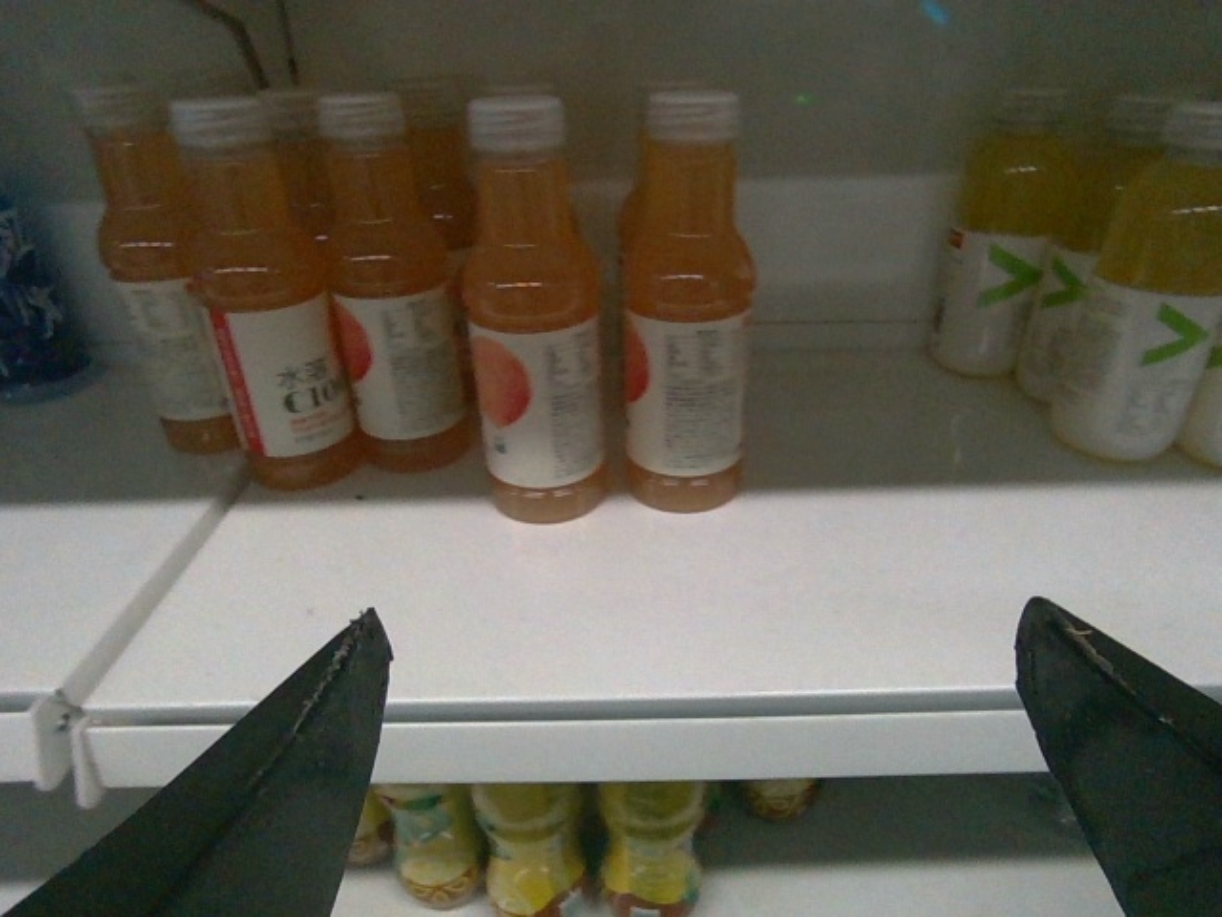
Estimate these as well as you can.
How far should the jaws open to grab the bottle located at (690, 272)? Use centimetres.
5.8 centimetres
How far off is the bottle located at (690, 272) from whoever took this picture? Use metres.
0.347 metres
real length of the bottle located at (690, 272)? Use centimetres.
19.7 centimetres
